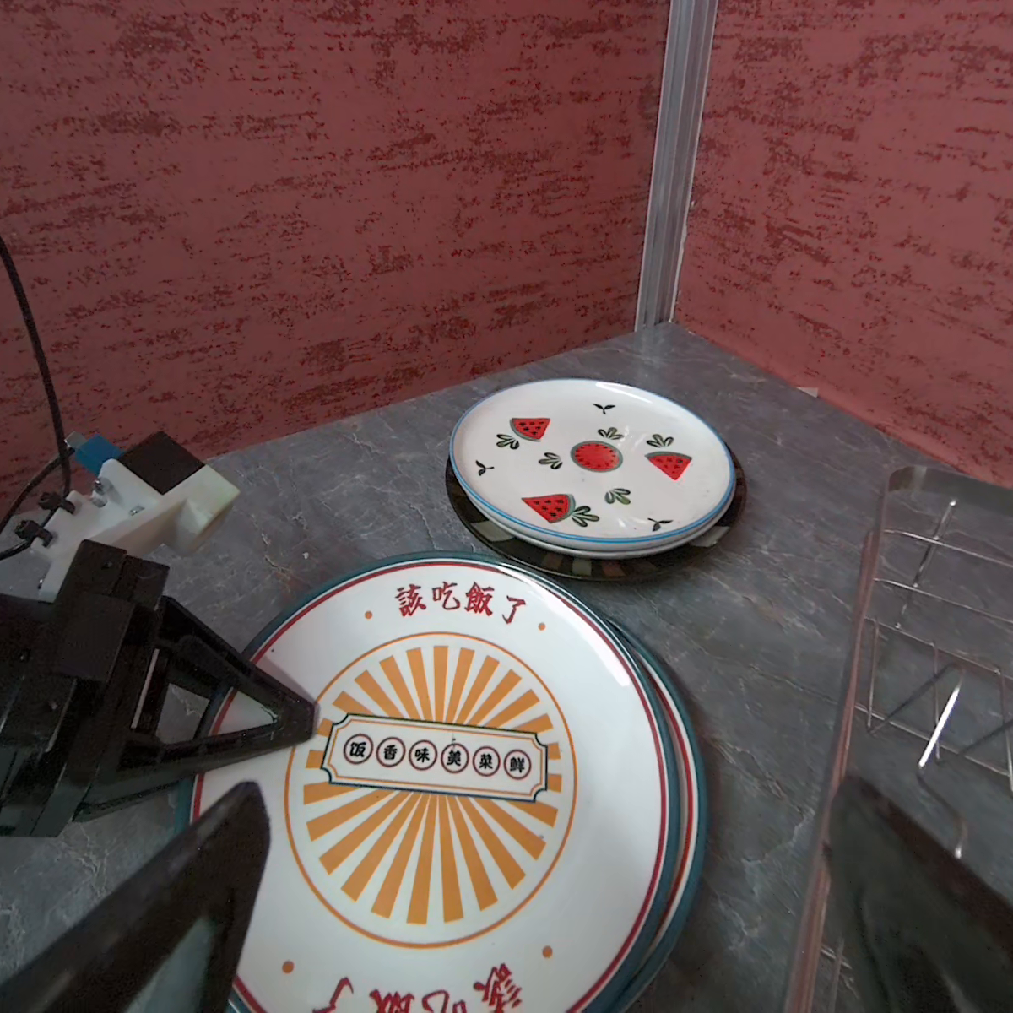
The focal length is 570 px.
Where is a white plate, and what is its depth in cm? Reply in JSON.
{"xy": [595, 466], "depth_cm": 42.8}
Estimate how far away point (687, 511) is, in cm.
38.3
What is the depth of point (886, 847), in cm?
7.7
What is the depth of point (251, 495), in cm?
45.0
